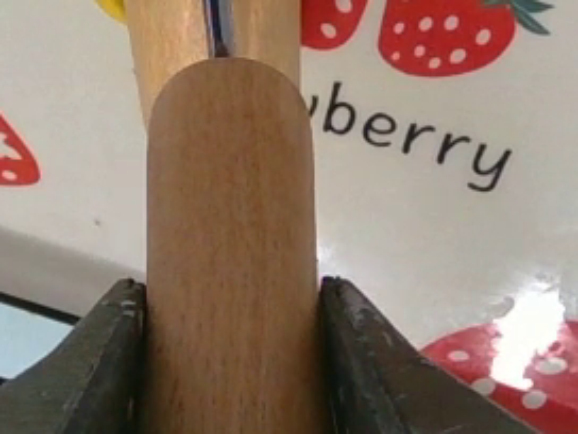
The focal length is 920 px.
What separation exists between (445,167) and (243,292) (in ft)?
0.47

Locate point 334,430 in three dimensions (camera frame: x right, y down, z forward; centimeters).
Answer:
(0.6, 2.8, 12.2)

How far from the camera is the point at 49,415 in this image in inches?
3.49

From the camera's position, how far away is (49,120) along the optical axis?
280 mm

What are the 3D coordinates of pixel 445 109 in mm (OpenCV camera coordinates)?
(41, -29, 247)

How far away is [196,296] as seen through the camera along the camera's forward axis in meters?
0.12

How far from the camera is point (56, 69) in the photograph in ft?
0.88

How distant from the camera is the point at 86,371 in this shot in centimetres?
10.2

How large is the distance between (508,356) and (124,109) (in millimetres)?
143

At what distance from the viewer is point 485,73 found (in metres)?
0.24

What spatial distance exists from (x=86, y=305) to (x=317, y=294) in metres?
0.21

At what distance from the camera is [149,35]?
0.639 feet

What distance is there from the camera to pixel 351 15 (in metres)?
0.24

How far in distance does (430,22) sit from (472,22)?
1.1cm

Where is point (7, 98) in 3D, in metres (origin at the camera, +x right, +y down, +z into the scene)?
(-0.087, -0.037, 0.279)

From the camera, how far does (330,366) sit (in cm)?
12.4

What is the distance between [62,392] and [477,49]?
0.17 m

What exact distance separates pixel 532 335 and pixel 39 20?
17.6 centimetres
